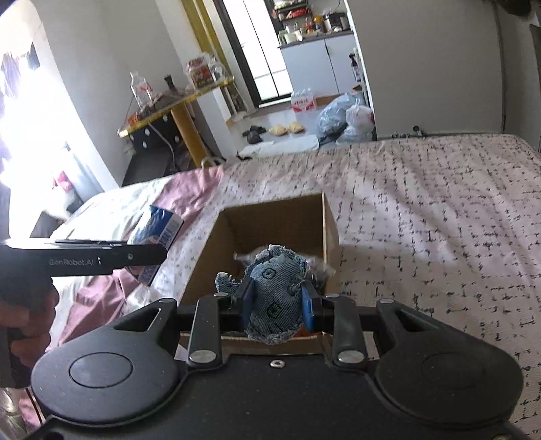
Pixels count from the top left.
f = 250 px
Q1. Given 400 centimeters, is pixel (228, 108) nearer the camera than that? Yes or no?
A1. Yes.

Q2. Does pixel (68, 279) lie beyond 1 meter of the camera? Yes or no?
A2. No.

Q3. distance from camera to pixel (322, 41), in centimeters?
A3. 200.6 centimeters.

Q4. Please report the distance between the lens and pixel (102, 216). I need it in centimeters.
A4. 87.5 centimeters.

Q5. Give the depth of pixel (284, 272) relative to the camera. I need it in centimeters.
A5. 14.0 centimeters.

